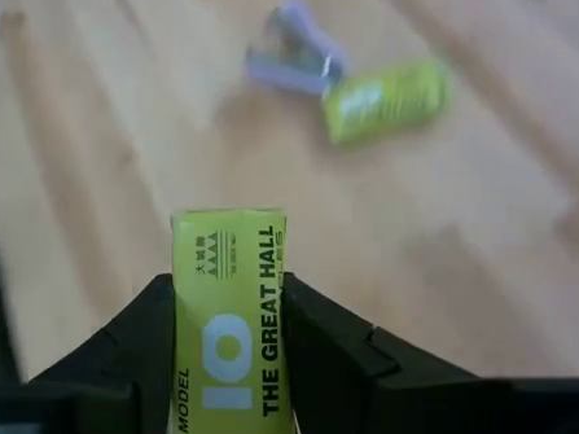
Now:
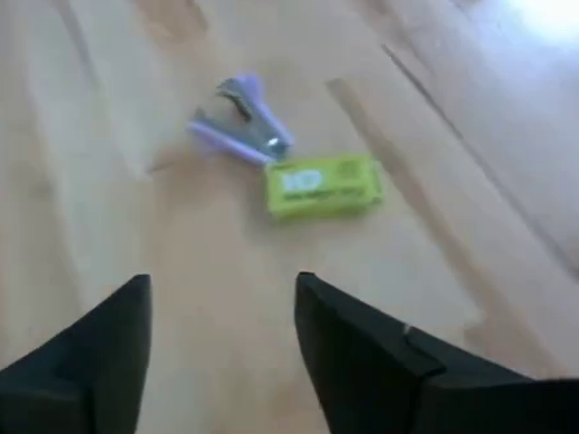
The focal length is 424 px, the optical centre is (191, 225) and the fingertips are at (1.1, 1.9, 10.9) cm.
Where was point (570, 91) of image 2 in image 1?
out of view
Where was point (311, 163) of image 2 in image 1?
[370, 81]
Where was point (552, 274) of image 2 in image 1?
out of view
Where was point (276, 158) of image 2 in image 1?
[333, 83]
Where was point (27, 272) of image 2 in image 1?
[126, 232]
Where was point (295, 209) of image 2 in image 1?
[358, 131]
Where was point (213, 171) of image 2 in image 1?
[273, 107]
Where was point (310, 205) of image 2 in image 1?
[372, 124]
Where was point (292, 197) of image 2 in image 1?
[353, 120]
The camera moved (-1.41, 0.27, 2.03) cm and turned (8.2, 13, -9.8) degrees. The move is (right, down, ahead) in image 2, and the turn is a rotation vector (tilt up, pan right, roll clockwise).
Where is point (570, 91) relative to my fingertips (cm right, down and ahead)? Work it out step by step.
In image 1: out of view, so can't triangulate
Estimated depth ≈ 22.8 cm
Right of the camera ≈ 20.7 cm
Down from the camera ≈ -7.3 cm
From the fingertips = (right, down, depth) - fingertips = (20.7, -7.3, 22.8) - (1.1, 1.9, 10.9) = (19.6, -9.2, 11.9) cm
Would the fingertips close on that exact spot? no
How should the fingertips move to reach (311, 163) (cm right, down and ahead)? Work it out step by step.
In image 1: (370, 81)
Lens distortion: small
Corrected for the turn = (370, 81) rotated by (-8.2, -13, 9.8) degrees = (276, 174)
Parallax in x = 276 - 311 = -35 px
Pixels from centre = 276 - 191 = 85 px
Depth = (focal length × move right - pixels from centre × move ahead) / parallax = (424 × (-1.41) - 85 × 2.03) / (-35) = (-597.84 - 172.55) / (-35) = -770.39 / (-35) = 22.0 cm
Right of the camera = (x - centre x) × depth / focal length = (311 - 191) × 22.0 / 424 = 6.2 cm
Down from the camera = (y - centre y) × depth / focal length = (163 - 225) × 22.0 / 424 = -3.2 cm
From the fingertips = (right, down, depth) - fingertips = (6.2, -3.2, 22.0) - (1.1, 1.9, 10.9) = (5.1, -5.1, 11.1) cm
Would the fingertips close on that exact spot? no
